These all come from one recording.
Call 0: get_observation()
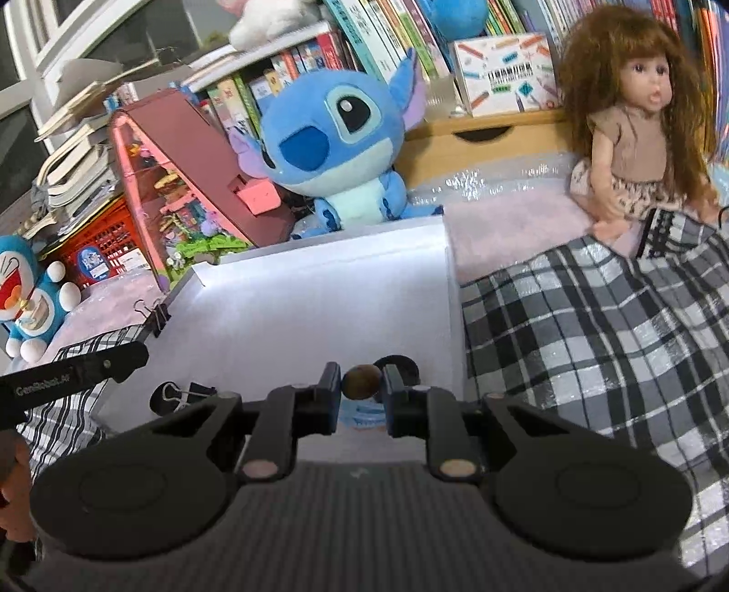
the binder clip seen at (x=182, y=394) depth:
23 centimetres
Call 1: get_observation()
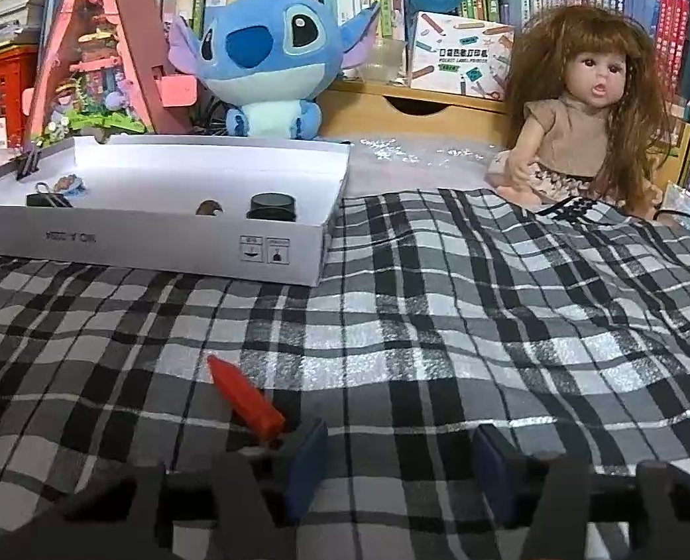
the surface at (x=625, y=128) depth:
44 centimetres
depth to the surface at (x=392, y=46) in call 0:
35 centimetres
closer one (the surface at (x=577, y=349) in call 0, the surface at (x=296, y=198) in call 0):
the surface at (x=577, y=349) in call 0
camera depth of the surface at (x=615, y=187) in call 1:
46 centimetres
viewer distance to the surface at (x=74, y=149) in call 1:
46 centimetres
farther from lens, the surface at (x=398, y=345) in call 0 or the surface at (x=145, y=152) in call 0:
the surface at (x=145, y=152) in call 0
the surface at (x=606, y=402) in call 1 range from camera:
19 centimetres
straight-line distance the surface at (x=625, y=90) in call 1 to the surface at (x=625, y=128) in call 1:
4 centimetres
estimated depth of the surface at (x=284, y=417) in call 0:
8 centimetres
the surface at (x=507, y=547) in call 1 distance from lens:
13 centimetres
